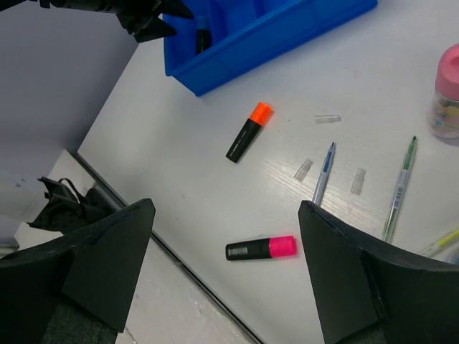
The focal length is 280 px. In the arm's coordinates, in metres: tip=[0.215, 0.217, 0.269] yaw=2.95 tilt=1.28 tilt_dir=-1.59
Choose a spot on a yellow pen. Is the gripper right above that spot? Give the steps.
Yellow pen: pixel (437, 246)
Where the gripper would land: (334, 247)
Error right in the image ~ 0.108 m
Error up in the image ~ -0.005 m
Image right, in the arm's axes = (cos(yaw), sin(yaw)) = (cos(2.95), sin(2.95)) = (-0.982, 0.190)
Image up, in the arm's axes = (-sin(yaw), cos(yaw)) = (-0.190, -0.982)
Move = error right * image right + error up * image up = 0.108 * (-0.982, 0.190) + (-0.005) * (-0.190, -0.982) = (-0.105, 0.025) m
Target = tip + move = (0.215, 0.217) + (-0.105, 0.025) = (0.110, 0.242) m
Distance to move = sqrt((-0.105)**2 + 0.025**2) = 0.108 m
Lined up (within 0.02 m)? 0.108 >= 0.02, so no
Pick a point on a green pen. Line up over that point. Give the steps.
Green pen: pixel (389, 227)
Where the gripper would land: (334, 247)
Error right in the image ~ 0.066 m
Error up in the image ~ 0.019 m
Image right, in the arm's axes = (cos(yaw), sin(yaw)) = (cos(2.95), sin(2.95)) = (-0.982, 0.190)
Image up, in the arm's axes = (-sin(yaw), cos(yaw)) = (-0.190, -0.982)
Move = error right * image right + error up * image up = 0.066 * (-0.982, 0.190) + 0.019 * (-0.190, -0.982) = (-0.068, -0.006) m
Target = tip + move = (0.215, 0.217) + (-0.068, -0.006) = (0.147, 0.211) m
Distance to move = sqrt((-0.068)**2 + (-0.006)**2) = 0.068 m
Lined up already (within 0.02 m)? 0.068 >= 0.02, so no
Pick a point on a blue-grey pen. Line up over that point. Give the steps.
Blue-grey pen: pixel (323, 180)
Where the gripper would land: (334, 247)
Error right in the image ~ -0.004 m
Error up in the image ~ 0.087 m
Image right, in the arm's axes = (cos(yaw), sin(yaw)) = (cos(2.95), sin(2.95)) = (-0.982, 0.190)
Image up, in the arm's axes = (-sin(yaw), cos(yaw)) = (-0.190, -0.982)
Move = error right * image right + error up * image up = -0.004 * (-0.982, 0.190) + 0.087 * (-0.190, -0.982) = (-0.013, -0.086) m
Target = tip + move = (0.215, 0.217) + (-0.013, -0.086) = (0.202, 0.131) m
Distance to move = sqrt((-0.013)**2 + (-0.086)**2) = 0.087 m
Lined up already (within 0.02 m)? 0.087 >= 0.02, so no
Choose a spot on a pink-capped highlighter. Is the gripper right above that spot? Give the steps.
Pink-capped highlighter: pixel (281, 246)
Where the gripper would land: (334, 247)
Error right in the image ~ -0.064 m
Error up in the image ~ 0.003 m
Image right, in the arm's axes = (cos(yaw), sin(yaw)) = (cos(2.95), sin(2.95)) = (-0.982, 0.190)
Image up, in the arm's axes = (-sin(yaw), cos(yaw)) = (-0.190, -0.982)
Move = error right * image right + error up * image up = -0.064 * (-0.982, 0.190) + 0.003 * (-0.190, -0.982) = (0.062, -0.015) m
Target = tip + move = (0.215, 0.217) + (0.062, -0.015) = (0.277, 0.202) m
Distance to move = sqrt(0.062**2 + (-0.015)**2) = 0.064 m
Lined up (within 0.02 m)? 0.064 >= 0.02, so no
